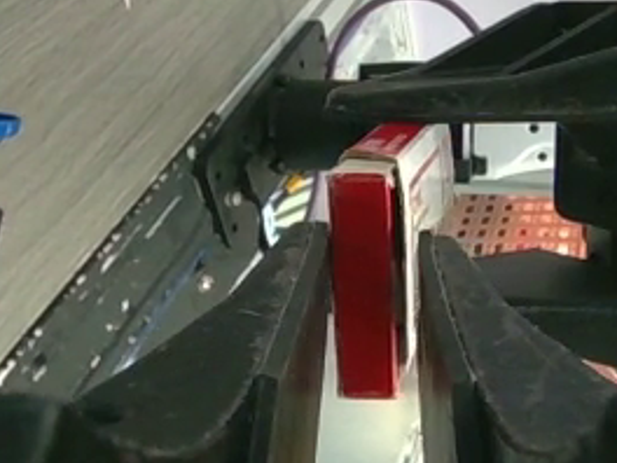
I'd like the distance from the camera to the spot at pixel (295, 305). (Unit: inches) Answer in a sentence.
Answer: The distance from the camera to the spot at pixel (295, 305) is 4.2 in.
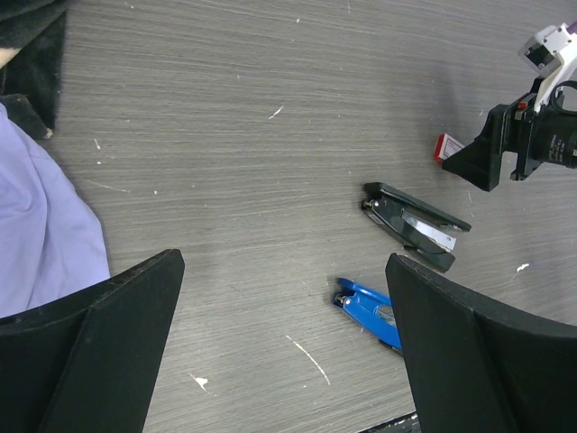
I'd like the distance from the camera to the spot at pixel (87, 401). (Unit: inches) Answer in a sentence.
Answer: The distance from the camera to the spot at pixel (87, 401) is 3.1 in.
